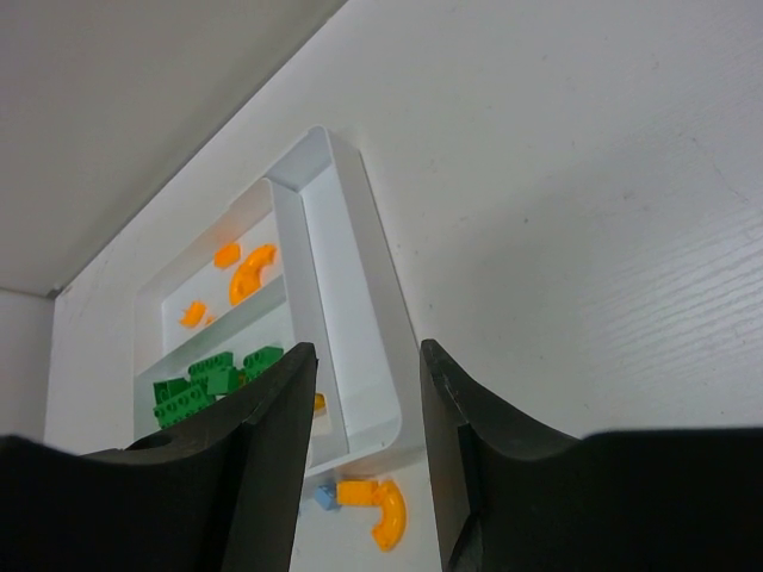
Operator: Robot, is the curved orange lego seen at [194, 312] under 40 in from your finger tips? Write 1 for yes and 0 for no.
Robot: 1
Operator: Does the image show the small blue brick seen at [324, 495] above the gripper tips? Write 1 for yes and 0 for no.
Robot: 0
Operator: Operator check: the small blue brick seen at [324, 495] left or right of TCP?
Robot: left
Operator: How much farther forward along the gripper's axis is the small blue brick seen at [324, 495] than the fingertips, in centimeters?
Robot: 2
